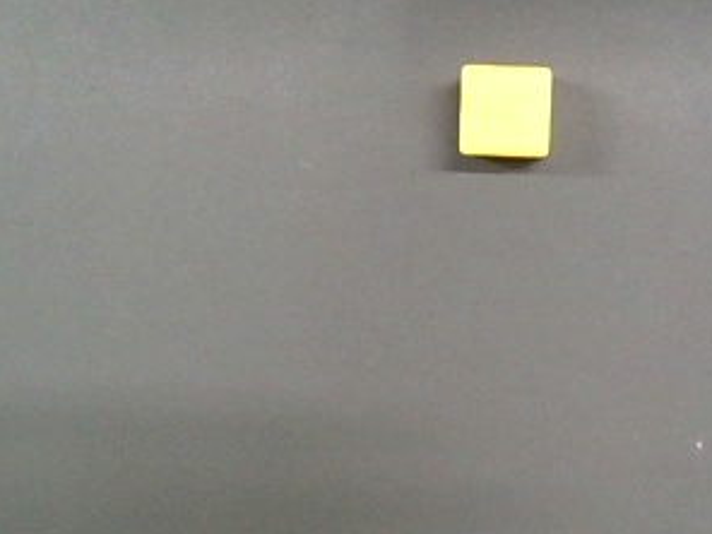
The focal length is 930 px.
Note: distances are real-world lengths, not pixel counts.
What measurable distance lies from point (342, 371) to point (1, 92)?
0.274 metres

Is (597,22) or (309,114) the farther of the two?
(309,114)

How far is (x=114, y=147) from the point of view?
1.995 feet

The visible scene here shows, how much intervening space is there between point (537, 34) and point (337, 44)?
0.398 ft

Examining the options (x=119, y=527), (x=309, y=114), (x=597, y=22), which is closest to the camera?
(x=597, y=22)

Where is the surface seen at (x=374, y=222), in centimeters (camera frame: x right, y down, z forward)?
(1.3, -2.8, 58.4)

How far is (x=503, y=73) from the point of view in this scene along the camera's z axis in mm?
516

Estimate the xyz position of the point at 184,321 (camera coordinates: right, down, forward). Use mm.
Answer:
(-106, 34, 613)

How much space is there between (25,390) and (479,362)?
0.966 feet

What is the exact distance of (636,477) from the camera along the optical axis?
572mm

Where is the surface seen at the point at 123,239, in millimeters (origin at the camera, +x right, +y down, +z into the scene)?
(-143, -17, 614)

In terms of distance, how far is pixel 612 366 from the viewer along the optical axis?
56.7 centimetres

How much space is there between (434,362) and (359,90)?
175 mm

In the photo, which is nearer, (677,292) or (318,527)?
(677,292)

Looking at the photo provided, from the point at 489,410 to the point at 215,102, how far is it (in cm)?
25.6

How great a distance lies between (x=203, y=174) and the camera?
0.600 meters

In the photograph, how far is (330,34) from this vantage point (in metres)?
0.575

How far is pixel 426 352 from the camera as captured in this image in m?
0.587

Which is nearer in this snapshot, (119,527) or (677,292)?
(677,292)

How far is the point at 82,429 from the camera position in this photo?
0.634 meters

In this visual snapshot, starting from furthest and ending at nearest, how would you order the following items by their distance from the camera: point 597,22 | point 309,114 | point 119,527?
1. point 119,527
2. point 309,114
3. point 597,22

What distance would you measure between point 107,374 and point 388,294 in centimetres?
19.0

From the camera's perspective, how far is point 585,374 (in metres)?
0.570
